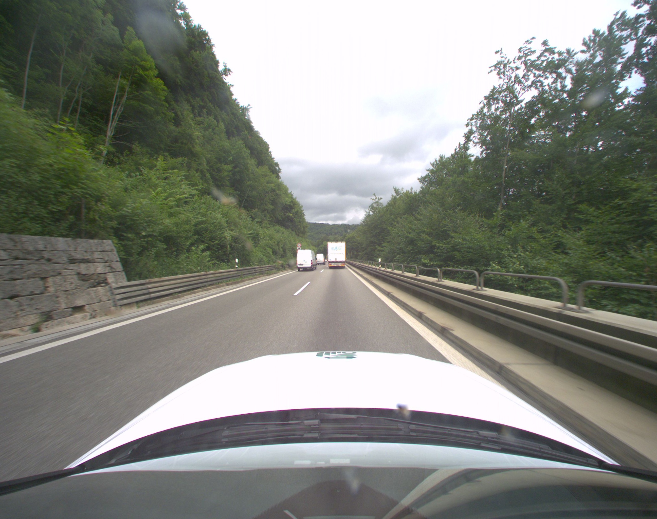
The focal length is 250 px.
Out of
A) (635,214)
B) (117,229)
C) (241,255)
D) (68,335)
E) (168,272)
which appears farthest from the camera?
(241,255)

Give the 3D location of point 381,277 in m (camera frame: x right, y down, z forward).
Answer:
(3.07, 1.24, 15.64)

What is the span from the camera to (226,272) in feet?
48.7

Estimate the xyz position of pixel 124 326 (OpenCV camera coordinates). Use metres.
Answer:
(-4.97, 1.62, 5.85)

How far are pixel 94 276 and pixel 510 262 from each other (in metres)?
15.6

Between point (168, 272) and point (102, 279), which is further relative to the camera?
point (168, 272)

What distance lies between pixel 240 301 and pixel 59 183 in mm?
5796

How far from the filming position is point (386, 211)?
60.6m

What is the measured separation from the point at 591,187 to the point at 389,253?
29128 mm

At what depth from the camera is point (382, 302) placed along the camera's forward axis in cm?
861

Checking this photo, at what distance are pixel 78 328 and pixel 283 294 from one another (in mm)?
6378

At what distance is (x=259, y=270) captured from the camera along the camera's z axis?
21.3m

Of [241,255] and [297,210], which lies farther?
[297,210]

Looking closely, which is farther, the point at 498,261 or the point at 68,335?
the point at 498,261

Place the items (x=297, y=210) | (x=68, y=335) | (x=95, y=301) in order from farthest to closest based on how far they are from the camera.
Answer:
(x=297, y=210), (x=95, y=301), (x=68, y=335)

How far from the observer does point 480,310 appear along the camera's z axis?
460 cm

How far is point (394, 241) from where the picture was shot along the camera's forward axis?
135 ft

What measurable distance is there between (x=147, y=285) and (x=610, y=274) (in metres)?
14.9

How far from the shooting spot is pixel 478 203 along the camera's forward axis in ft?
75.1

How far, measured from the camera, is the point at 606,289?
8.49 meters

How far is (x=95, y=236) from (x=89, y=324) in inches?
123

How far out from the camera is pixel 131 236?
8844 mm

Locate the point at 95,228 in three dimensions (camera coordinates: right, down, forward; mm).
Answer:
(-7252, -875, 7489)
